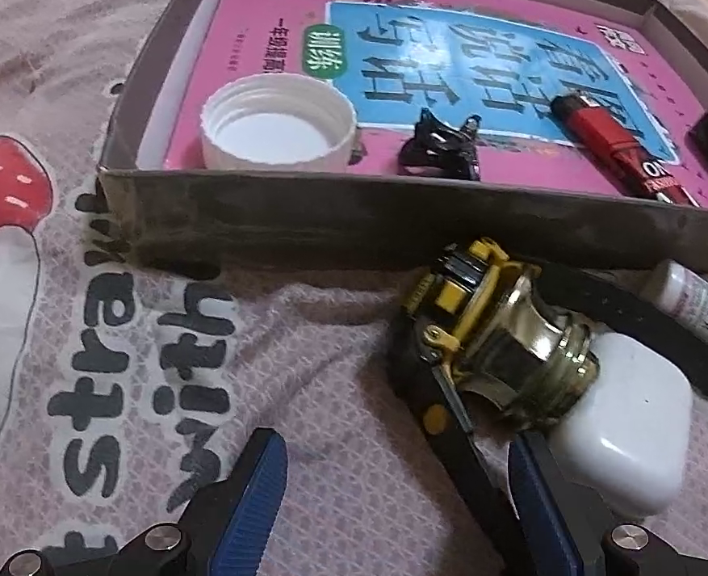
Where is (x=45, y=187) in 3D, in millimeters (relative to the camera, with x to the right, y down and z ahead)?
(-110, -36, 150)

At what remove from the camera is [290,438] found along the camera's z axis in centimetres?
12.2

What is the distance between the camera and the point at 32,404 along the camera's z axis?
0.368 feet

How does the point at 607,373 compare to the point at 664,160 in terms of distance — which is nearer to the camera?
the point at 607,373

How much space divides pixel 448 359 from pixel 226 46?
0.173 m

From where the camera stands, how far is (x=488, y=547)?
0.114 meters

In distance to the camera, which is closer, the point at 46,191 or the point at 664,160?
the point at 46,191

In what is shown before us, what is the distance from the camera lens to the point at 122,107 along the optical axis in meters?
0.132

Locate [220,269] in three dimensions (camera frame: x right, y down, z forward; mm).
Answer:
(-39, -6, 144)

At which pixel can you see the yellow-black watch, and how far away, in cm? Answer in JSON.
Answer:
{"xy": [475, 313], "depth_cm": 12.1}

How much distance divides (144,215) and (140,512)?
0.078 m

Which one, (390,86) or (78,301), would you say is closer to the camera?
(78,301)

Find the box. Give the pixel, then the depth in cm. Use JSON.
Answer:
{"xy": [410, 234], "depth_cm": 14.2}

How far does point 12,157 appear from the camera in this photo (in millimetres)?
154

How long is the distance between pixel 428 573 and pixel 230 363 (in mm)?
75

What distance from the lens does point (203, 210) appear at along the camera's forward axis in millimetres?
129

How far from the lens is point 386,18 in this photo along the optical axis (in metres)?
0.234

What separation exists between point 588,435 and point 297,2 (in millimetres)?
245

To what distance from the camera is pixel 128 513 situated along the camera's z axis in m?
0.104
